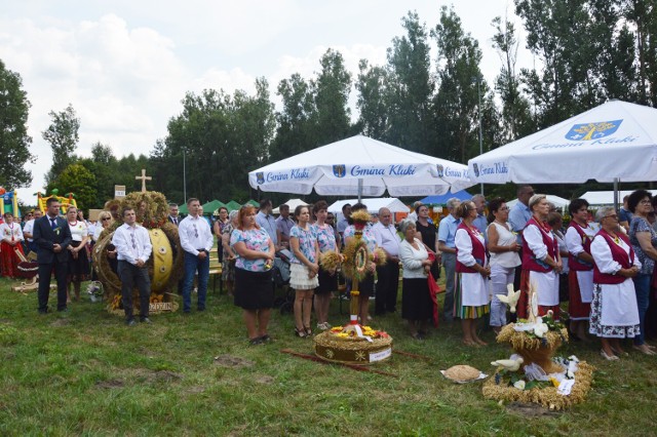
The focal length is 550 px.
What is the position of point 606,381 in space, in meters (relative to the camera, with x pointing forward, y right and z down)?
(5.27, 2.67, 1.56)

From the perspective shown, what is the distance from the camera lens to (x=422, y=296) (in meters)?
7.27

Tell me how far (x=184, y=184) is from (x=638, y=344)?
5577cm

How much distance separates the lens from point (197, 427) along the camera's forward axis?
4223 mm

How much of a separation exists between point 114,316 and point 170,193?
181 feet

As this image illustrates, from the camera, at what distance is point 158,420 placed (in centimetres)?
434

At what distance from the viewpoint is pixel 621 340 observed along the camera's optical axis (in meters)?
6.82

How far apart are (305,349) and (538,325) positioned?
2.86 metres

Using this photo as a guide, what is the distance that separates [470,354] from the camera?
641 cm

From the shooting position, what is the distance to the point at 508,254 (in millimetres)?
6848

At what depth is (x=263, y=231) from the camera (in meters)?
7.05

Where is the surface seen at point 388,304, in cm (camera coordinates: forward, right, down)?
(915, 100, 143)

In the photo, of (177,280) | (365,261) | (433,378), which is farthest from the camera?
(177,280)

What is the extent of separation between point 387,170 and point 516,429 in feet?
15.9

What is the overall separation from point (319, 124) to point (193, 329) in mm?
38544

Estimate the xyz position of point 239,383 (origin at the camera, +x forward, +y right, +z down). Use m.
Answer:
(5.31, -0.86, 1.59)

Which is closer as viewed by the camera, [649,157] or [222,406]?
[222,406]

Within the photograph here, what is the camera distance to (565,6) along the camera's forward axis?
31922 millimetres

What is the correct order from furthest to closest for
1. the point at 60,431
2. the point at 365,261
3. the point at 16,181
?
1. the point at 16,181
2. the point at 365,261
3. the point at 60,431

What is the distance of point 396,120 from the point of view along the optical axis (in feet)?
137

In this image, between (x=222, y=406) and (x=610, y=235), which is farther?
(x=610, y=235)

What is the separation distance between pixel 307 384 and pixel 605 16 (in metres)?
32.9
